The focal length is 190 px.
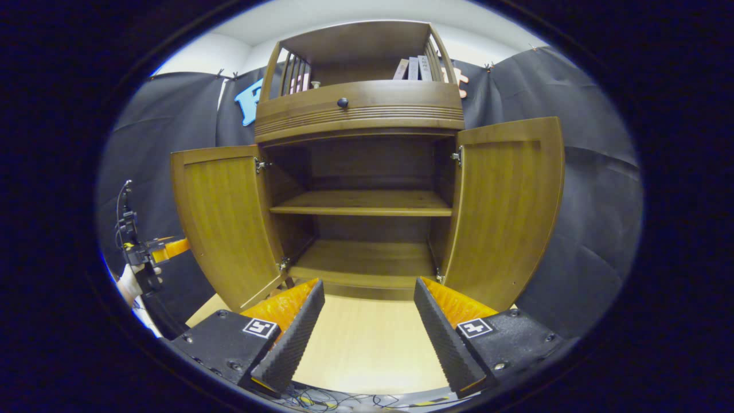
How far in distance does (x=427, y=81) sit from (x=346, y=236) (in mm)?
757

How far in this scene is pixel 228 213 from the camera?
341 millimetres

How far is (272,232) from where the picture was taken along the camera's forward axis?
51.4cm

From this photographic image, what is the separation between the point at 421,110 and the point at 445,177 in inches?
9.80

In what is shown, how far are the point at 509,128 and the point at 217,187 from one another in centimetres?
56.8

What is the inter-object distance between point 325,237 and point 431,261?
499 millimetres

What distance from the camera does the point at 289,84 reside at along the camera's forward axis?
486mm

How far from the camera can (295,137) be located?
40.8 centimetres

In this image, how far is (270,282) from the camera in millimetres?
486

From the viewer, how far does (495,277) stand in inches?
9.46

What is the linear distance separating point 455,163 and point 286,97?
489mm

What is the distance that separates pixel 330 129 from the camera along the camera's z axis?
38.9 centimetres

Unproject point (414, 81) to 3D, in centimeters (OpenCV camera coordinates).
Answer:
(11.3, -36.1, 33.0)

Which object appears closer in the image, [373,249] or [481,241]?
[481,241]

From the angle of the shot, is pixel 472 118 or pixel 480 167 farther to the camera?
pixel 472 118

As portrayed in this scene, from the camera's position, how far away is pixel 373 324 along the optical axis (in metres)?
0.477

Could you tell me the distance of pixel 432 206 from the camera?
1.573 feet

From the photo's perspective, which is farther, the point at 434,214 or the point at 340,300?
the point at 340,300

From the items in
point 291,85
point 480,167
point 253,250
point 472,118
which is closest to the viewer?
point 480,167

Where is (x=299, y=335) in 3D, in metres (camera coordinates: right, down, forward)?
(-0.040, 0.082, 0.077)

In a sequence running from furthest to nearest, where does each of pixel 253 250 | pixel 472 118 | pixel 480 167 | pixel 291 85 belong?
pixel 472 118
pixel 291 85
pixel 253 250
pixel 480 167

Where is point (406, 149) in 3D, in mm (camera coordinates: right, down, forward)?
(156, -283, 693)

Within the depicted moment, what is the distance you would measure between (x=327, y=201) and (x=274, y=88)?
0.628 meters
